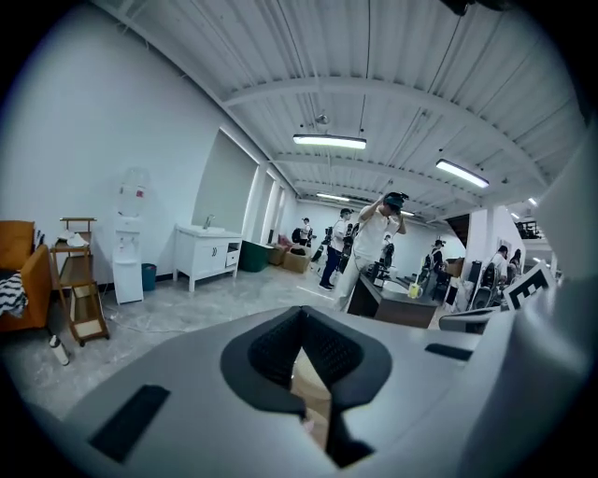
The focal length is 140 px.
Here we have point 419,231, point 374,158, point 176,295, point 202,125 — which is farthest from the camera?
point 419,231

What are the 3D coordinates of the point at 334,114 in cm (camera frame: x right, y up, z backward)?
(54.2, 183.6, -165.1)

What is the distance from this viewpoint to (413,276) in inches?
159.27

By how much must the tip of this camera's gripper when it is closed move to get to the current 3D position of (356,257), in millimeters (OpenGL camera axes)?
(635, -156, -1375)

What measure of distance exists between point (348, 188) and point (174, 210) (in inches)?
176.94

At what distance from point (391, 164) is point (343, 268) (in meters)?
2.482

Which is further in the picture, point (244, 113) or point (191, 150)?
point (244, 113)

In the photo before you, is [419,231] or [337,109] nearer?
[337,109]

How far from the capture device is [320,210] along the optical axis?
473.0 cm

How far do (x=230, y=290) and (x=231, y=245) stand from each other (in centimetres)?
74.9

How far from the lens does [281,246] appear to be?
4175 millimetres

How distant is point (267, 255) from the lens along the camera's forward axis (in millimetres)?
3305

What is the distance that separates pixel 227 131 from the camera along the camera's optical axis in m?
1.936

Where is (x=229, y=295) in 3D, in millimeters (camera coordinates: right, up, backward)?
(-933, -778, -1728)

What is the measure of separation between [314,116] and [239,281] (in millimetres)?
2958

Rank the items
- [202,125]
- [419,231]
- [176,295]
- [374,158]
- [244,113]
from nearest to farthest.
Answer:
[176,295] → [202,125] → [244,113] → [374,158] → [419,231]

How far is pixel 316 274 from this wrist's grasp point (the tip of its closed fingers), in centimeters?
386.3

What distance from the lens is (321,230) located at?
4.729 meters

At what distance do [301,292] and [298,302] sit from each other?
1.299ft

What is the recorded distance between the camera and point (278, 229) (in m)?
4.917

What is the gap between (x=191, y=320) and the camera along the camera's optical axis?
40.71 inches

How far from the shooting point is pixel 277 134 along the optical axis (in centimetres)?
243.4

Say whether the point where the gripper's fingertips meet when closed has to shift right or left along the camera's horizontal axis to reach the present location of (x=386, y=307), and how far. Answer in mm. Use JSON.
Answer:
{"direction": "right", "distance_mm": 567}

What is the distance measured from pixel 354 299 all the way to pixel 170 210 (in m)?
2.555

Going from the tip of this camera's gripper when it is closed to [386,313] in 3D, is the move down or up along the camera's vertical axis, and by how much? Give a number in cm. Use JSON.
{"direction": "down", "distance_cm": 44.4}

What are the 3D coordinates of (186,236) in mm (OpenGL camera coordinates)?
(-1418, 21, -1518)

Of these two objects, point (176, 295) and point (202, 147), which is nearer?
point (176, 295)
